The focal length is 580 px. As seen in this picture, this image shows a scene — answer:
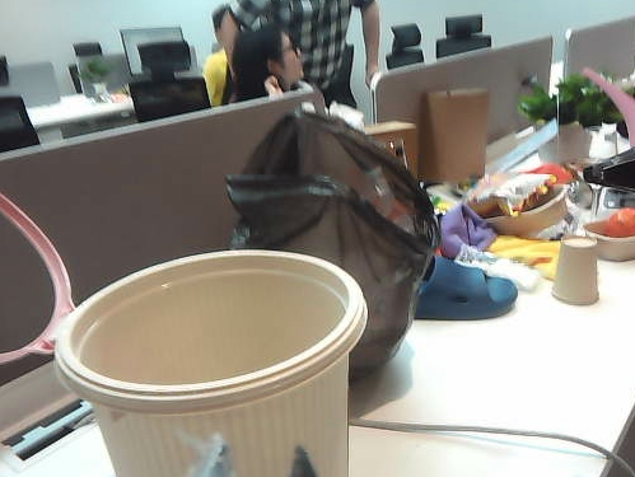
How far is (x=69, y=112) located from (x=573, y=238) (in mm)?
4155

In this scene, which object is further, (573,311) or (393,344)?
(573,311)

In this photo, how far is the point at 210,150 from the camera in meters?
1.014

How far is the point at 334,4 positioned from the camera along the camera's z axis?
2369mm

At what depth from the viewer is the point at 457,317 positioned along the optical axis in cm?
94.8

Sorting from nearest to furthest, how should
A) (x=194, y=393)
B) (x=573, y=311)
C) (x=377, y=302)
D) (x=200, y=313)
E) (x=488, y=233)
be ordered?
1. (x=194, y=393)
2. (x=200, y=313)
3. (x=377, y=302)
4. (x=573, y=311)
5. (x=488, y=233)

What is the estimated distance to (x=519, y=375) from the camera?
78.6 cm

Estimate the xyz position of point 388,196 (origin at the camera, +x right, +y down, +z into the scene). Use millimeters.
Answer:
(93, -55, 751)

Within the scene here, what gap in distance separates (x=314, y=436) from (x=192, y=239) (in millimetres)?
632

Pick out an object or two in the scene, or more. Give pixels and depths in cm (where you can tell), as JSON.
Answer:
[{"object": "can", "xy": [152, 438], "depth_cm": 40.0}, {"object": "thin cable", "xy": [495, 430]}, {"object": "paper cup", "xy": [575, 272], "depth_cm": 94.2}, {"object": "bag", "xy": [330, 223], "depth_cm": 62.3}, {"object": "dark blue slipper", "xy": [466, 290], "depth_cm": 94.8}]

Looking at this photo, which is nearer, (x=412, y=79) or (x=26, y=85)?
(x=412, y=79)

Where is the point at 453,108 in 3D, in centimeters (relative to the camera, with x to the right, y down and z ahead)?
(35.6, -34.0, 151.2)

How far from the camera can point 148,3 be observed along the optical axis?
5559 millimetres

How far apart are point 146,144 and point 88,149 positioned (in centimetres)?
9.9

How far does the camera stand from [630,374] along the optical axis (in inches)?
30.23

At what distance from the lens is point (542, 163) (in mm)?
1501

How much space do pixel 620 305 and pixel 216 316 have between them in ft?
2.251

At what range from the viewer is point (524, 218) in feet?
3.652
